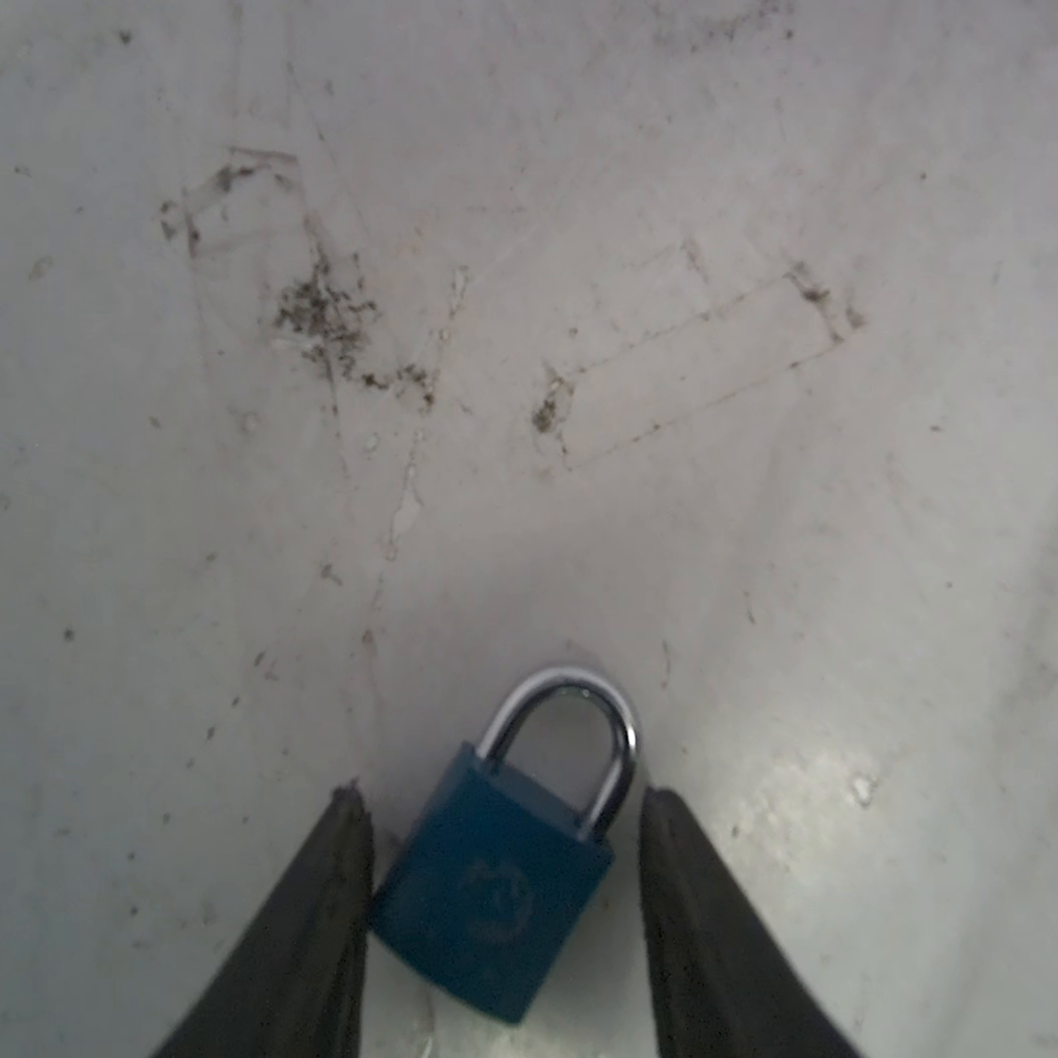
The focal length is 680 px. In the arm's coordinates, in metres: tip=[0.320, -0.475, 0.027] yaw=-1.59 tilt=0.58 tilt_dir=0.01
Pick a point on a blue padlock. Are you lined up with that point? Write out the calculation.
Blue padlock: pixel (491, 898)
Going straight down, the gripper lands at: (508, 838)
Offset right in the image ≈ -0.002 m
Offset up in the image ≈ -0.005 m
Image right, in the arm's axes = (cos(yaw), sin(yaw)) = (cos(-1.59), sin(-1.59)) = (-0.019, -1.000)
Image up, in the arm's axes = (-sin(yaw), cos(yaw)) = (1.000, -0.019)
Move = offset right · image right + offset up · image up = -0.002 · (-0.019, -1.000) + (-0.005) · (1.000, -0.019) = (-0.005, 0.002) m
New position = tip + move = (0.320, -0.475) + (-0.005, 0.002) = (0.315, -0.473) m
Length of the move = √((-0.005)² + 0.002²) = 0.005 m
Lined up (within 0.02 m)? 0.005 < 0.02, so yes
